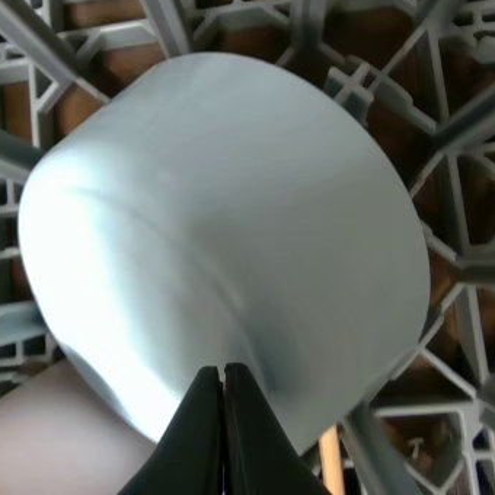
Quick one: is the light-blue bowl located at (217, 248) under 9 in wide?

yes

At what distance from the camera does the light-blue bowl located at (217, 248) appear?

10.0 cm from the camera.

